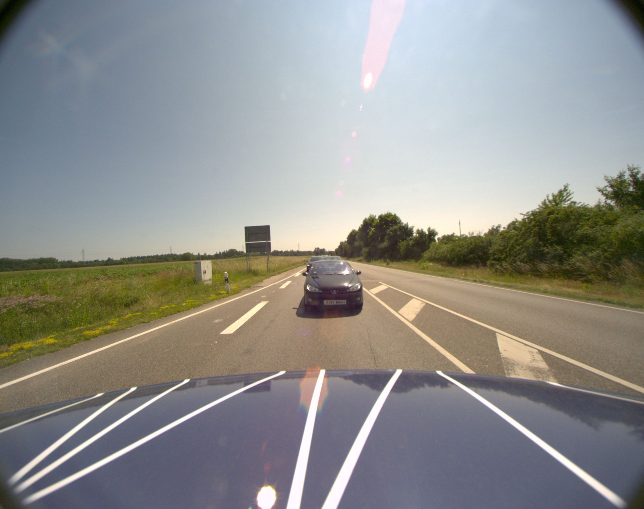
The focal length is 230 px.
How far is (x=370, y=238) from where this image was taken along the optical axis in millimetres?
49080

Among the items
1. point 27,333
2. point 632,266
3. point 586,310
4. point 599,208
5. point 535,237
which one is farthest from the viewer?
point 535,237

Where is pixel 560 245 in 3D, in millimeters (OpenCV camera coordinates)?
(13300, -627, 12704)

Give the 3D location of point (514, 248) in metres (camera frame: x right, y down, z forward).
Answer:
(11.63, -0.49, 13.76)

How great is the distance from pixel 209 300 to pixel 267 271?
1388 cm

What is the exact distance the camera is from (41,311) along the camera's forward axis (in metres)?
6.79

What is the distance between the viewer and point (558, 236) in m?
13.2

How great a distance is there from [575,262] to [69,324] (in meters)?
19.7

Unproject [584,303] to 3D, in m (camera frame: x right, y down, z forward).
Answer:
(7.77, 1.38, 6.72)

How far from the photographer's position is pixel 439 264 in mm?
19727

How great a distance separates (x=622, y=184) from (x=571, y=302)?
13.4 meters

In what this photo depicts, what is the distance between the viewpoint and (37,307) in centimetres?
719

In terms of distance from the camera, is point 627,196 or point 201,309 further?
point 627,196

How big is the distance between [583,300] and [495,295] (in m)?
2.18

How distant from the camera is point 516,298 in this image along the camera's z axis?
25.3 ft

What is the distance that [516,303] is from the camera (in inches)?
279

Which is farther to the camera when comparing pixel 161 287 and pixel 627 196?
pixel 627 196

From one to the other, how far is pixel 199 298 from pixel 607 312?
43.4 feet

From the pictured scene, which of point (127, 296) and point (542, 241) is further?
point (542, 241)

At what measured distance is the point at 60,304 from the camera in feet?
21.2

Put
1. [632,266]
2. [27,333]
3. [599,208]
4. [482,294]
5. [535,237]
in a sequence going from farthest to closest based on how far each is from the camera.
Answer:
[535,237] → [599,208] → [632,266] → [482,294] → [27,333]

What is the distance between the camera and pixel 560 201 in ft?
65.4

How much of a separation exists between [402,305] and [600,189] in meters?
17.4
